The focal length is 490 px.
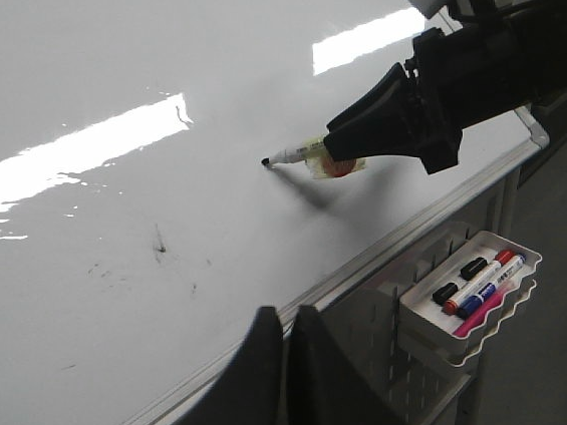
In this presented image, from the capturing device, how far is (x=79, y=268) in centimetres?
31.5

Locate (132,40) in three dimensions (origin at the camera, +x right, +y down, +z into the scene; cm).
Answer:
(-12.0, -13.8, 39.6)

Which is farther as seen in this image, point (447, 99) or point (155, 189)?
point (155, 189)

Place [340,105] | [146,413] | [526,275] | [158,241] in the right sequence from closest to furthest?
1. [146,413]
2. [158,241]
3. [340,105]
4. [526,275]

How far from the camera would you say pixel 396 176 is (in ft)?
1.54

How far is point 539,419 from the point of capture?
49.66 inches

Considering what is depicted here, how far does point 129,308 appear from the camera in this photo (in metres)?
0.32

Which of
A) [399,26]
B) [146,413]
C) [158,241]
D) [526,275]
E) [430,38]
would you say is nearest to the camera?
[146,413]

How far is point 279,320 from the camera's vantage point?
10.3cm

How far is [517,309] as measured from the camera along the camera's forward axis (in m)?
0.62

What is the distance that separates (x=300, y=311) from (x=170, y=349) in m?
0.23

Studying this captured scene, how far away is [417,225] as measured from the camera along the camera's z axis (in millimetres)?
454

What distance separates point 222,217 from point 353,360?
0.890 feet

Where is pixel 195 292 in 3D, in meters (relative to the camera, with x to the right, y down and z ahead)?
(-0.060, 0.055, 0.341)

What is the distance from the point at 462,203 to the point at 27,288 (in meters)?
0.38

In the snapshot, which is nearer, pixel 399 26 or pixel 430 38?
pixel 430 38

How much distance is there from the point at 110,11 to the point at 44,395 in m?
0.29

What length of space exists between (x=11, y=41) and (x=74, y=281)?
0.18 meters

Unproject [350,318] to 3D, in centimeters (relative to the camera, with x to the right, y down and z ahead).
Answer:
(6.9, 10.9, 51.3)

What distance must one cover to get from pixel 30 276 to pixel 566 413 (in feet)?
4.65

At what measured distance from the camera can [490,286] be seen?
23.40 inches

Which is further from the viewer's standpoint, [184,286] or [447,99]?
[184,286]

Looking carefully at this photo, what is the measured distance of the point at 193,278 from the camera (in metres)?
0.34
